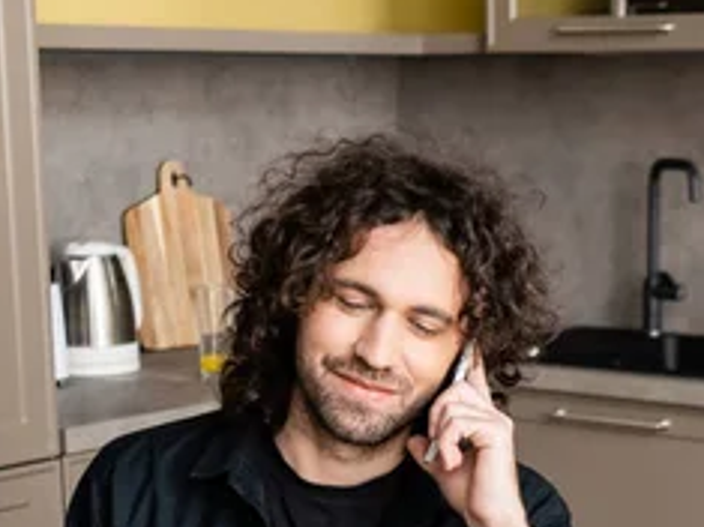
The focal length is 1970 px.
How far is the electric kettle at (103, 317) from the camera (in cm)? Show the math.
Edge pixels: (92, 240), (105, 377)
Real size ≈ 23.8 cm
Size in the image = √((105 - 92)² + (377 - 240)²) = 138 px
Distance from the camera = focal length × real size / size in the image = 1970 × 23.8 / 138 = 339.8 cm
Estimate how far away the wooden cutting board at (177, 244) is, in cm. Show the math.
Edge pixels: (161, 161), (196, 345)
Real size ≈ 35.4 cm
Size in the image = √((196 - 161)² + (345 - 161)²) = 187 px
Distance from the camera = focal length × real size / size in the image = 1970 × 35.4 / 187 = 372.9 cm
